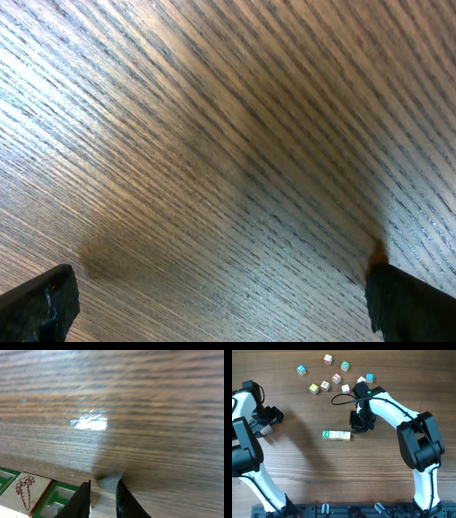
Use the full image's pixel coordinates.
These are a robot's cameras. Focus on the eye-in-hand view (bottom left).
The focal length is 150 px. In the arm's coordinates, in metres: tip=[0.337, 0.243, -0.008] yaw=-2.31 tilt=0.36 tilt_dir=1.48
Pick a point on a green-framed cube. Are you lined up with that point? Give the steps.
Green-framed cube: at (59, 500)
Going straight down, the gripper lands at: (105, 483)
Error right in the picture ≈ -0.028 m
Error up in the picture ≈ -0.012 m
Picture right, in the arm's axes = (cos(yaw), sin(yaw)) = (cos(-2.31), sin(-2.31)) = (-0.674, -0.739)
Picture up, in the arm's axes = (-sin(yaw), cos(yaw)) = (0.739, -0.674)
Move = error right × picture right + error up × picture up = -0.028 × (-0.674, -0.739) + (-0.012) × (0.739, -0.674) = (0.010, 0.029) m
New position = tip + move = (0.337, 0.243) + (0.010, 0.029) = (0.347, 0.272) m
Length of the move = √(0.010² + 0.029²) = 0.031 m
Lined up (within 0.02 m)? 0.031 ≥ 0.02, so no
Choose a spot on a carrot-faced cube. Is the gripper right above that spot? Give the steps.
Carrot-faced cube: at (25, 489)
Going straight down, the gripper lands at: (105, 483)
Error right in the picture ≈ -0.057 m
Error up in the picture ≈ -0.014 m
Picture right, in the arm's axes = (cos(yaw), sin(yaw)) = (cos(-2.31), sin(-2.31)) = (-0.674, -0.739)
Picture up, in the arm's axes = (-sin(yaw), cos(yaw)) = (0.739, -0.674)
Move = error right × picture right + error up × picture up = -0.057 × (-0.674, -0.739) + (-0.014) × (0.739, -0.674) = (0.028, 0.052) m
New position = tip + move = (0.337, 0.243) + (0.028, 0.052) = (0.365, 0.295) m
Length of the move = √(0.028² + 0.052²) = 0.059 m
Lined up (within 0.02 m)? 0.059 ≥ 0.02, so no
